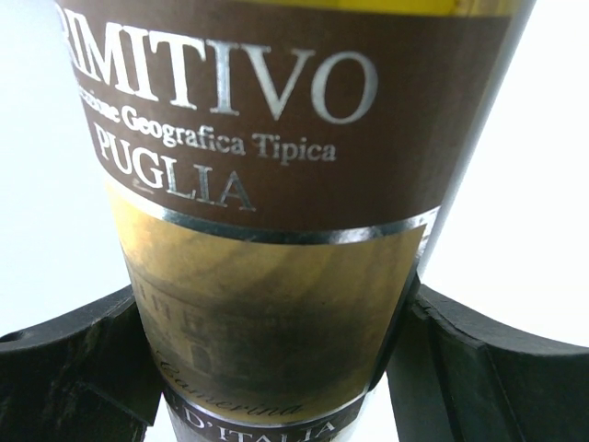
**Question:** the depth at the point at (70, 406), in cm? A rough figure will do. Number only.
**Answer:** 7

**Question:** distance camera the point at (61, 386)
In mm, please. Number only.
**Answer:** 69

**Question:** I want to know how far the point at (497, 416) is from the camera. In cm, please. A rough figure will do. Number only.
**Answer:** 6

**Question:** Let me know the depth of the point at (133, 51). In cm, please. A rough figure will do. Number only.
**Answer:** 4

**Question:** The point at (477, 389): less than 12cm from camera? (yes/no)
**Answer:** Yes

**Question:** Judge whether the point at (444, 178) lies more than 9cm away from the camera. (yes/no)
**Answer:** No

